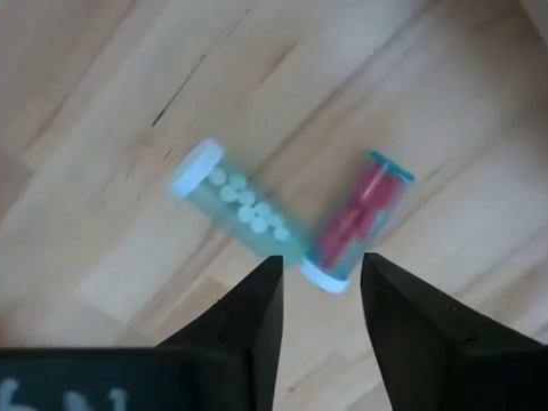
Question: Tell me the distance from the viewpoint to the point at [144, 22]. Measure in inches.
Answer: 5.5 inches

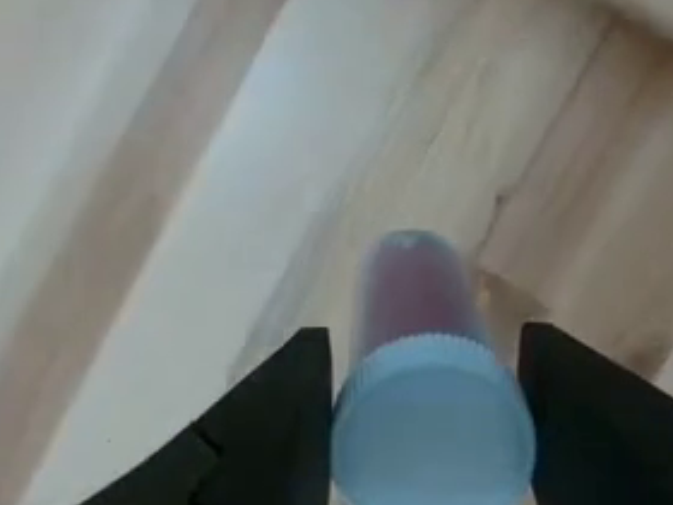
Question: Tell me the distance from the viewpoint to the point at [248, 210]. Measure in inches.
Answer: 10.6 inches

